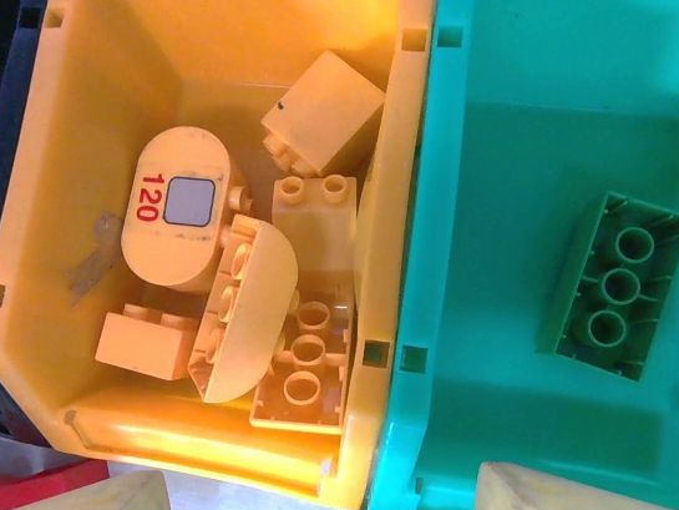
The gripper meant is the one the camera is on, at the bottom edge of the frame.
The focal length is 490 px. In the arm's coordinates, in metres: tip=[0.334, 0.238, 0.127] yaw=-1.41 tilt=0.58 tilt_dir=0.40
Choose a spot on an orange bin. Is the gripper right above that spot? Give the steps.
Orange bin: at (223, 430)
Going straight down, the gripper lands at: (346, 448)
Error right in the image ≈ -0.044 m
Error up in the image ≈ 0.002 m
Image right, in the arm's axes = (cos(yaw), sin(yaw)) = (cos(-1.41), sin(-1.41)) = (0.160, -0.987)
Image up, in the arm's axes = (-sin(yaw), cos(yaw)) = (0.987, 0.160)
Move = error right × image right + error up × image up = -0.044 × (0.160, -0.987) + 0.002 × (0.987, 0.160) = (-0.005, 0.044) m
New position = tip + move = (0.334, 0.238) + (-0.005, 0.044) = (0.329, 0.282) m
Distance to move = √((-0.005)² + 0.044²) = 0.044 m
Lined up (within 0.02 m)? 0.044 ≥ 0.02, so no
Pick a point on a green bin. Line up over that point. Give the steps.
Green bin: at (496, 187)
Going straight down, the gripper lands at: (346, 448)
Error right in the image ≈ 0.060 m
Error up in the image ≈ 0.096 m
Image right, in the arm's axes = (cos(yaw), sin(yaw)) = (cos(-1.41), sin(-1.41)) = (0.160, -0.987)
Image up, in the arm's axes = (-sin(yaw), cos(yaw)) = (0.987, 0.160)
Move = error right × image right + error up × image up = 0.060 × (0.160, -0.987) + 0.096 × (0.987, 0.160) = (0.104, -0.044) m
New position = tip + move = (0.334, 0.238) + (0.104, -0.044) = (0.438, 0.194) m
Distance to move = √(0.104² + (-0.044)²) = 0.113 m
Lined up before the move (within 0.02 m)? 0.113 ≥ 0.02, so no
